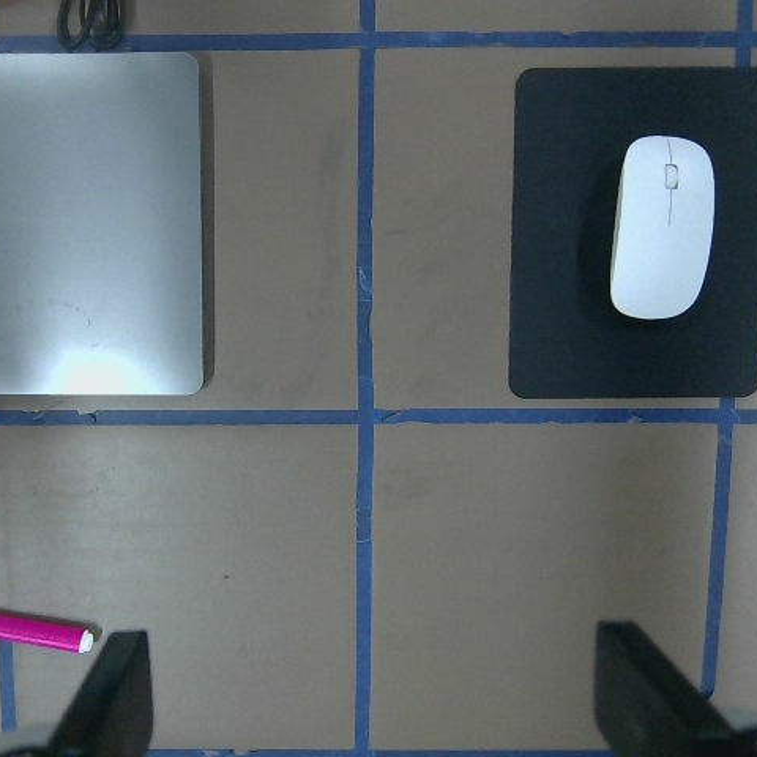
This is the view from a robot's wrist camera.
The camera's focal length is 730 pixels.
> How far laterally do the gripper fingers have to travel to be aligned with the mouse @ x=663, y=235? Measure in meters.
right by 0.196 m
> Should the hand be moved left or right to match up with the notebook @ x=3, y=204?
left
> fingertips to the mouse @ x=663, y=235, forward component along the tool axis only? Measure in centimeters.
29.4 cm
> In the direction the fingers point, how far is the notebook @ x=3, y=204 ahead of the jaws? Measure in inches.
12.4 in
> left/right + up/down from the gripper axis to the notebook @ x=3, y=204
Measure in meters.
left by 0.207 m, up by 0.133 m
